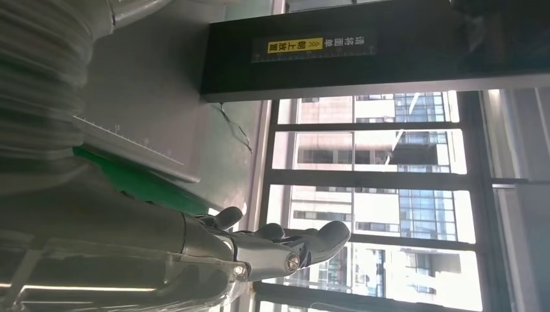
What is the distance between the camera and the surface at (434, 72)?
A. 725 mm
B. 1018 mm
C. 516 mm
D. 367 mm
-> D.
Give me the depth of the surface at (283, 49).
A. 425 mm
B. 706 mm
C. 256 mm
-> A.
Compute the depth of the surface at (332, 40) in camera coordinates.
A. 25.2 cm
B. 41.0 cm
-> B.
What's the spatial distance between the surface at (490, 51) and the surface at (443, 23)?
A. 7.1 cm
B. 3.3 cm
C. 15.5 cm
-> A.
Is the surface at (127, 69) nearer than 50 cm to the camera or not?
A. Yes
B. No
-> A.
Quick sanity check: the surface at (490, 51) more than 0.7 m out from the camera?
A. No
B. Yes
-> A.
